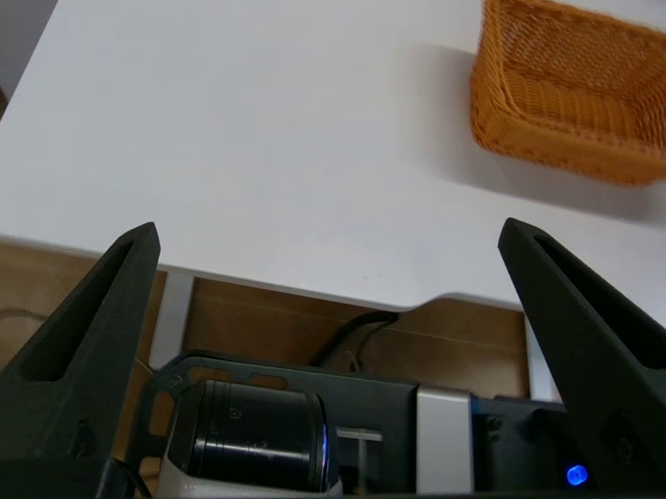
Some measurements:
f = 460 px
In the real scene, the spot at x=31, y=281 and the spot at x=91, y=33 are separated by eight hundred sixty-five millimetres, point to point.
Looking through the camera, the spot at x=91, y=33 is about four hundred fifty-four millimetres away.
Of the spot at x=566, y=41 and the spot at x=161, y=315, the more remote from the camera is the spot at x=161, y=315.
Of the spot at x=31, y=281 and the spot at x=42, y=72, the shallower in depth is the spot at x=42, y=72.
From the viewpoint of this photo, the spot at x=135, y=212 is three hundred ninety-five millimetres away.
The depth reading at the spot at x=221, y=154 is four hundred forty-three millimetres.
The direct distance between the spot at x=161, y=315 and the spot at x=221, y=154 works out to seven hundred ninety-four millimetres.
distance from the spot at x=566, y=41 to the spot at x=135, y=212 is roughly five hundred twenty-five millimetres
